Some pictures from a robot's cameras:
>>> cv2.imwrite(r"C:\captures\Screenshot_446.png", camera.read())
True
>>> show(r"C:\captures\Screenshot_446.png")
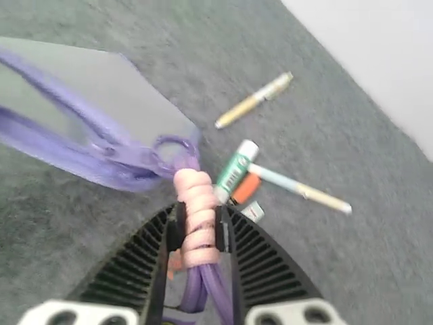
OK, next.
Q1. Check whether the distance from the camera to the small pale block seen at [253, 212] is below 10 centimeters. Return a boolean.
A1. False

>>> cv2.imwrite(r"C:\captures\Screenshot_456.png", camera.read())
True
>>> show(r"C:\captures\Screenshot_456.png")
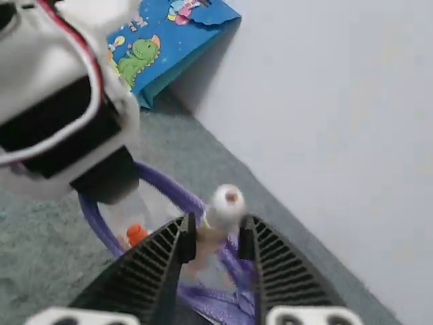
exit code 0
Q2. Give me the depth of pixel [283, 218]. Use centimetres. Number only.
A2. 47.6

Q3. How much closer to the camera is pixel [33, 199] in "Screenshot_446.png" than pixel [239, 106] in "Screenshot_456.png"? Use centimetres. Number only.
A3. 30.8

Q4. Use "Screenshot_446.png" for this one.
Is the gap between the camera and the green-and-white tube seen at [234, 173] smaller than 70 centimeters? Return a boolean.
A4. True

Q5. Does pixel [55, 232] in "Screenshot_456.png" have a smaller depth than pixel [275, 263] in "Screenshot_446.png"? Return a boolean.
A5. False

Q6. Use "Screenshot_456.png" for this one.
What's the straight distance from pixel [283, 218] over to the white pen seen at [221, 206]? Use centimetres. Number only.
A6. 38.0

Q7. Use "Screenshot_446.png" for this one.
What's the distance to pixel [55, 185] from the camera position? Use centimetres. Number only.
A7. 28.0

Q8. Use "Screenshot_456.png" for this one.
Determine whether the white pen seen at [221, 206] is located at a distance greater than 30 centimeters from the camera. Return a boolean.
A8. False

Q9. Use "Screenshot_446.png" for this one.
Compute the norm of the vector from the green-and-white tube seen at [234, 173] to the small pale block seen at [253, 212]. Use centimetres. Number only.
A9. 4.5

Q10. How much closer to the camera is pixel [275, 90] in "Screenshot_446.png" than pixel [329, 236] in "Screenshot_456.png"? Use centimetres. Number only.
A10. 9.3

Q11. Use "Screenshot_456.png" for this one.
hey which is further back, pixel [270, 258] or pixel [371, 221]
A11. pixel [371, 221]

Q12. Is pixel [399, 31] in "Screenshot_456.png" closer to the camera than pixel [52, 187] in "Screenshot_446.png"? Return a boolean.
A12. False

